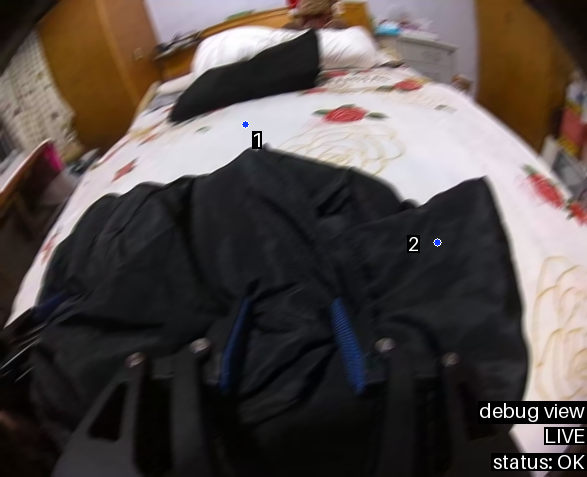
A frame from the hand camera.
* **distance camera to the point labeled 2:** 11.8cm
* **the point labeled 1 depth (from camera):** 43.0cm
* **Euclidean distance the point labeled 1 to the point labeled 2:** 44.9cm
